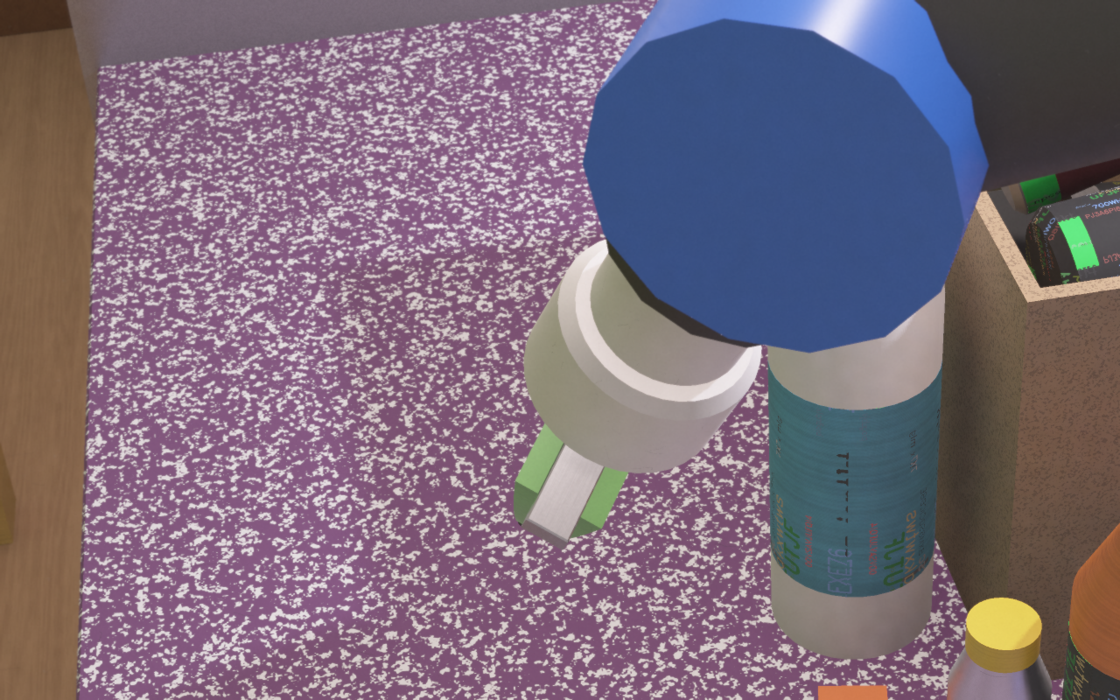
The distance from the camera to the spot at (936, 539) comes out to 1.155 meters.
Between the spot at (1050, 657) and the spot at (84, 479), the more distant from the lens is the spot at (84, 479).
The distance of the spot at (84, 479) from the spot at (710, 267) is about 0.726 meters.
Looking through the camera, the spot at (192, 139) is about 1.493 meters away.
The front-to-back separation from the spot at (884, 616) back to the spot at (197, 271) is 0.297 meters.
